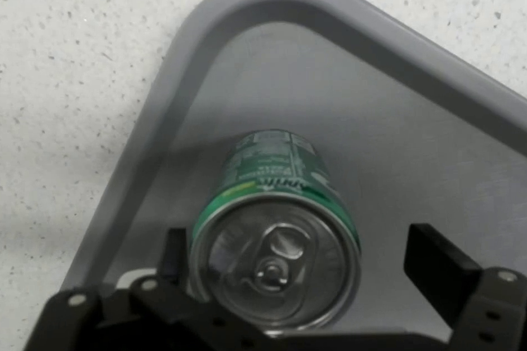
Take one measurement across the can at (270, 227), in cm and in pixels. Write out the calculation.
Actual span ≈ 5.2 cm
Endpoints: (211, 199), (359, 271)
Span in pixels = √((359 − 211)² + (271 − 199)²) = 165 px
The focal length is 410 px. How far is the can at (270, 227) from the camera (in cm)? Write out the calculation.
Depth = focal length × actual span / span in pixels = 410 × 5.2 / 165 = 12.9 cm
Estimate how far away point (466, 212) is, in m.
0.222
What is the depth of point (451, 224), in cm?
22.6
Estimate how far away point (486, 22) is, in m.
0.190
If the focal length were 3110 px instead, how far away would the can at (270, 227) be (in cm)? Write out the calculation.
Depth = focal length × actual span / span in pixels = 3110 × 5.2 / 165 = 98.0 cm
